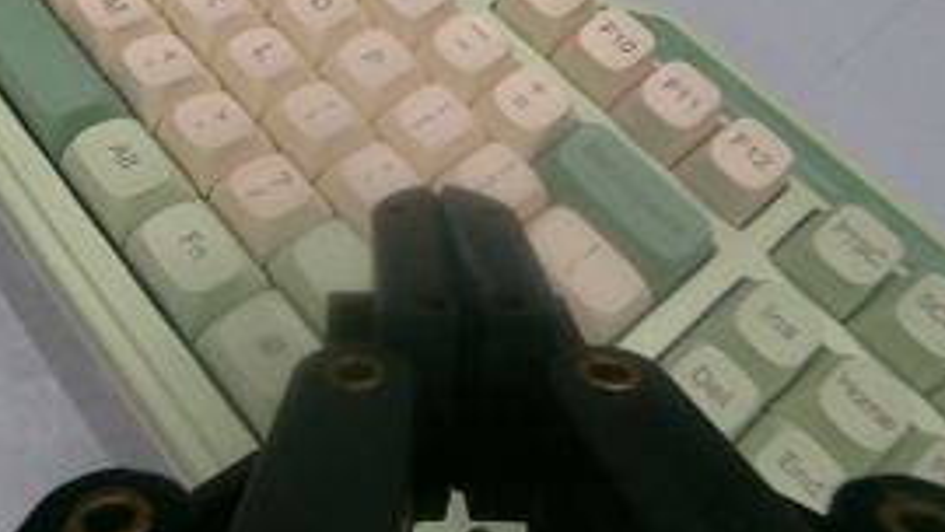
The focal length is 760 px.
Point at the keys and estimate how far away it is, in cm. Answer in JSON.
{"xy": [334, 127], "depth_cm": 15.2}
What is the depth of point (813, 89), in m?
0.231
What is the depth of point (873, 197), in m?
0.165
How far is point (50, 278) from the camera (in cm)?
14.3
